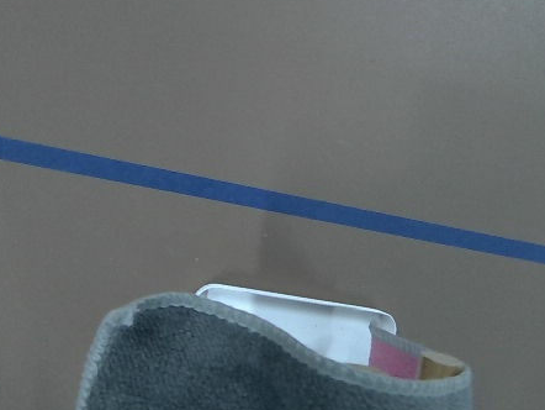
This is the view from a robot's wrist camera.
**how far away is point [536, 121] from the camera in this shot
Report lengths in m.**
0.313 m.

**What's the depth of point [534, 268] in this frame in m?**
0.316 m.

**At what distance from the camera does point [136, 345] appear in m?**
0.182 m.

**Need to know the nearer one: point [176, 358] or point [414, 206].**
Point [176, 358].

